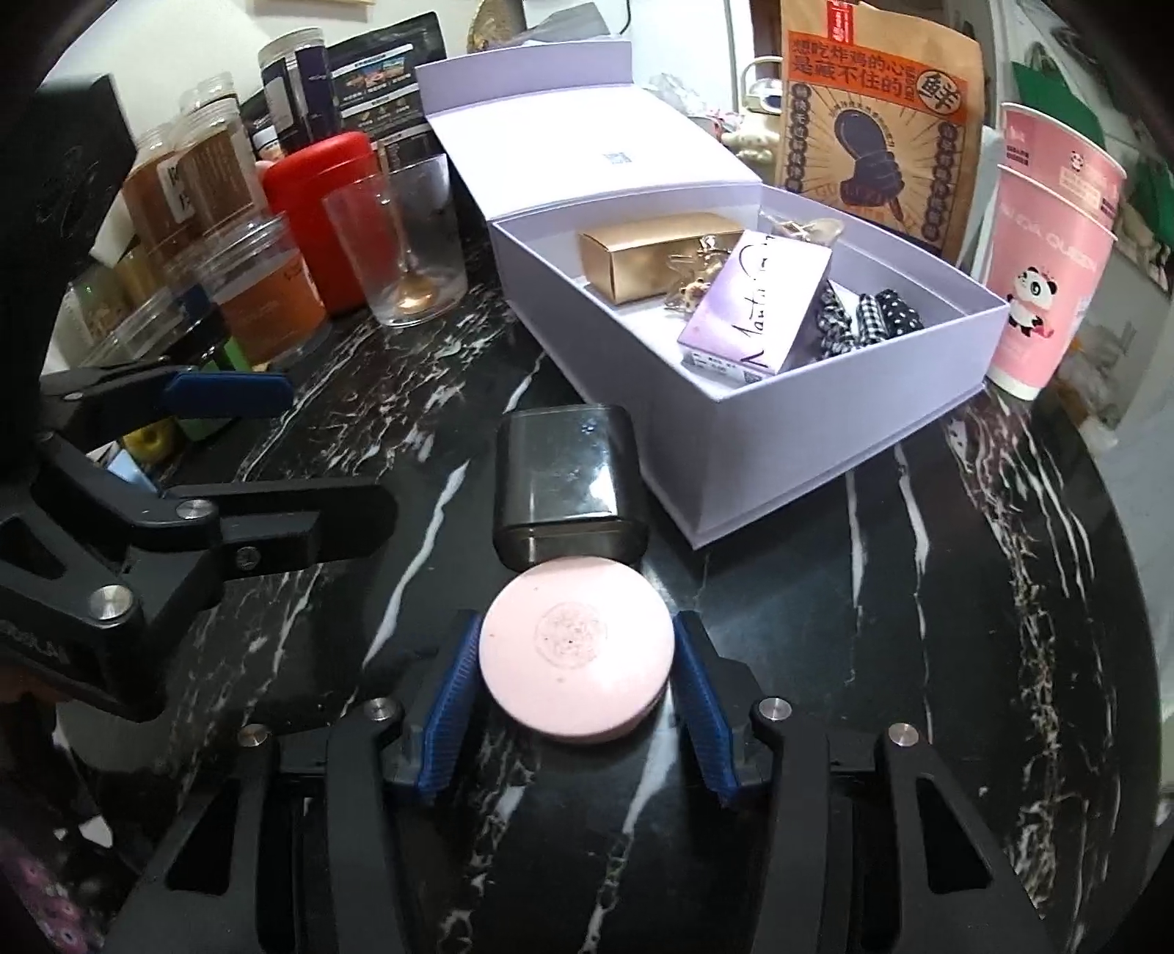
(1) If the round pink compact had been mistakenly moved to exactly where the black-and-white checked scrunchie is, which way would it need to go back in the image, right or left?
Solution: left
(2) Because of the black-and-white checked scrunchie, which side of the frame is the safe lane, left or right?
Solution: left
